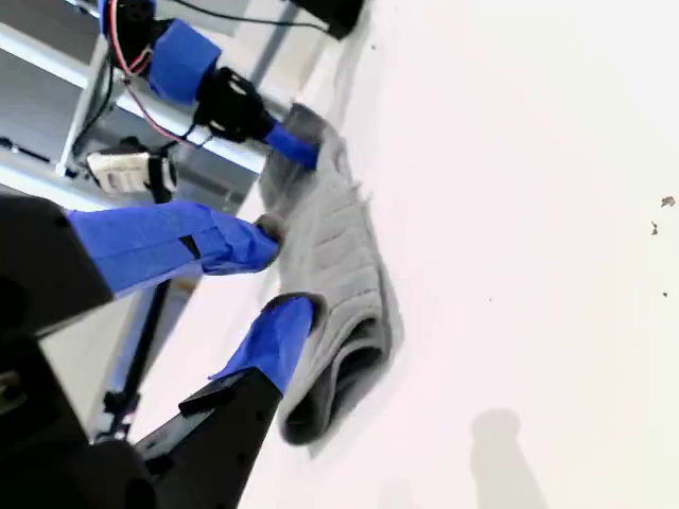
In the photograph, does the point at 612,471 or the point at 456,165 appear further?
the point at 456,165

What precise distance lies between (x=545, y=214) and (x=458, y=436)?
0.300ft

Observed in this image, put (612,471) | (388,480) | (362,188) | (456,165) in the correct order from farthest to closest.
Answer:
1. (362,188)
2. (456,165)
3. (388,480)
4. (612,471)

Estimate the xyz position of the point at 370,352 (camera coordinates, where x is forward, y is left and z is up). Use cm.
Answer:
(25.2, -1.4, -5.2)

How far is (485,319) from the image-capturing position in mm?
193

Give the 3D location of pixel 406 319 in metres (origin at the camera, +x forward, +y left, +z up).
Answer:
(0.240, -0.032, -0.033)

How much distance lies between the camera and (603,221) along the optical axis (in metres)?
0.164

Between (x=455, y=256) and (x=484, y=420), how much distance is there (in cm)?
8.1

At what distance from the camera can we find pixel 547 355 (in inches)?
6.32

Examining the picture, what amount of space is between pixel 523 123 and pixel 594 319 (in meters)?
0.113

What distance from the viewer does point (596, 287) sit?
0.155 m

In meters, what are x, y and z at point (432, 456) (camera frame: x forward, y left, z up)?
(0.187, -0.034, -0.079)

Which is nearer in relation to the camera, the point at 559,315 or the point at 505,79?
the point at 559,315

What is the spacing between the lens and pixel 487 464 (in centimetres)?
16.3

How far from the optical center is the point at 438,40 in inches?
14.35

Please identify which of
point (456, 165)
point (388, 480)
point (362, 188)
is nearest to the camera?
point (388, 480)

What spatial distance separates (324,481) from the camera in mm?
238

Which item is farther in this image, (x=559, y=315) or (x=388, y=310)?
(x=388, y=310)

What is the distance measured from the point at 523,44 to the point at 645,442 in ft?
0.690

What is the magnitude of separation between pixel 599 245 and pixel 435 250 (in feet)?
0.305

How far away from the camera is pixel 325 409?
24.5 cm

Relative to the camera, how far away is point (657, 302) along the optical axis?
0.136 metres
